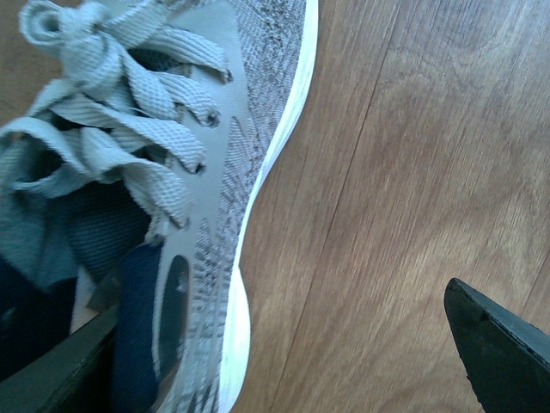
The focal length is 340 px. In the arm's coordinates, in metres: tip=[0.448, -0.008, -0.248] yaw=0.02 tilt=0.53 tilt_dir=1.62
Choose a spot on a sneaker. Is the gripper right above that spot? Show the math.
Sneaker: pixel (224, 172)
Spot straight below the gripper: (292, 254)
Error right in the picture: about -0.021 m
Error up in the picture: about 0.031 m
Picture right, in the arm's axes = (cos(yaw), sin(yaw)) = (cos(0.02), sin(0.02)) = (1.000, 0.020)
Picture up, in the arm's axes = (-sin(yaw), cos(yaw)) = (-0.020, 1.000)
Move = error right * picture right + error up * picture up = -0.021 * (1.000, 0.020) + 0.031 * (-0.020, 1.000) = (-0.022, 0.031) m
Goal = tip + move = (0.448, -0.008) + (-0.022, 0.031) = (0.426, 0.023) m
Length of the move = sqrt((-0.022)^2 + 0.031^2) = 0.038 m
Lined up (within 0.02 m)? 0.038 >= 0.02, so no
